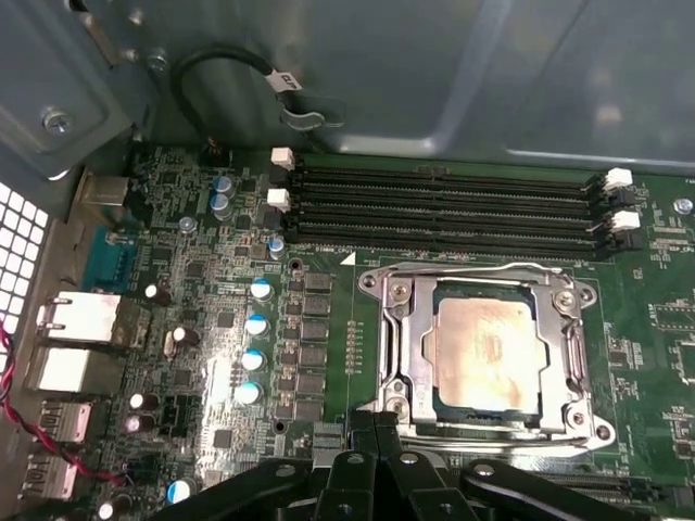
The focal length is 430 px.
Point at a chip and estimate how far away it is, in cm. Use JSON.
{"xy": [315, 330], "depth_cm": 17.2}
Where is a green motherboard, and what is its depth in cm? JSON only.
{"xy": [641, 322], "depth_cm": 18.2}
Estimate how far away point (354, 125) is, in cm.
19.4
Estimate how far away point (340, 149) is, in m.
0.21
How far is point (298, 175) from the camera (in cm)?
18.7
